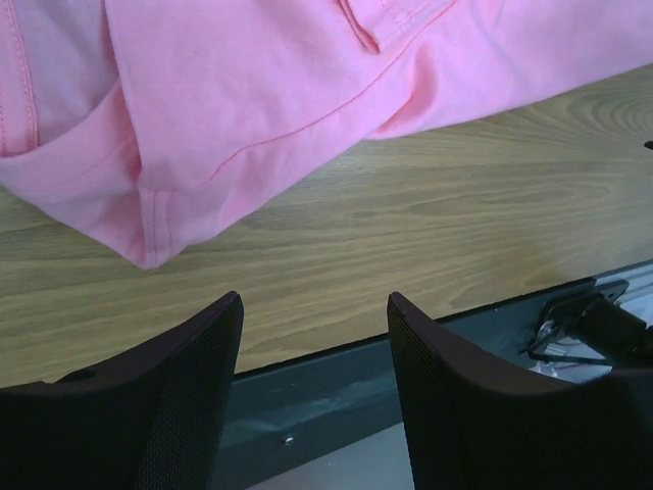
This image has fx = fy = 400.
camera-to-pink cloth at (157, 117) distance ... 0.156 meters
the pink cloth at (157, 117) left-right offset from the fingertips ... left 0.061 meters
